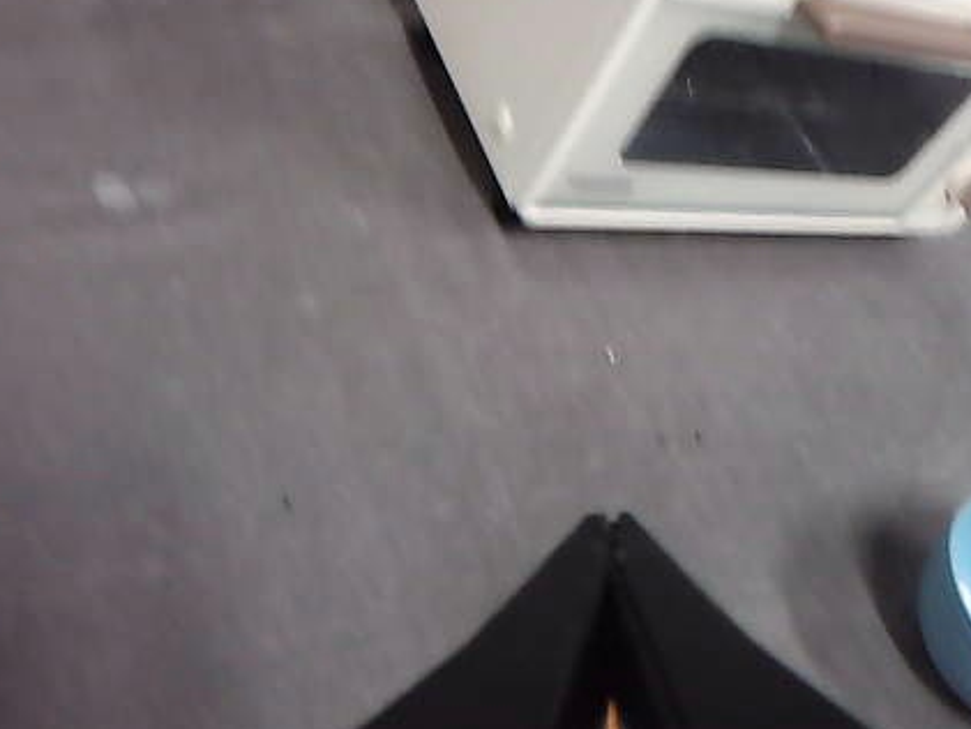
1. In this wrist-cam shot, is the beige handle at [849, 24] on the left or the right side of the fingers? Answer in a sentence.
With respect to the fingers, the beige handle at [849, 24] is located on the right.
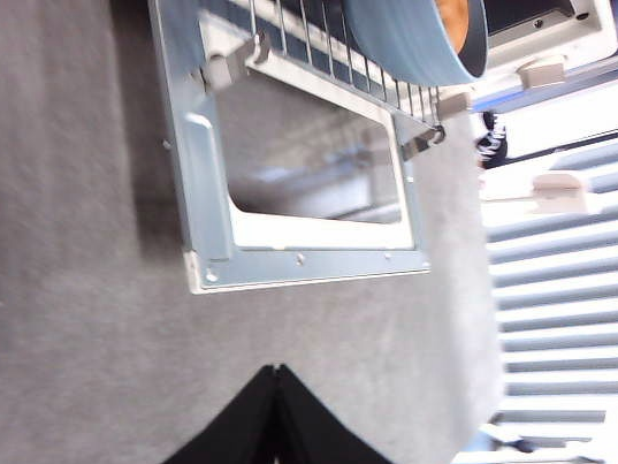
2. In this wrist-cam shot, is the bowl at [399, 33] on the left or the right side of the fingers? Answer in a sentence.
With respect to the fingers, the bowl at [399, 33] is located on the right.
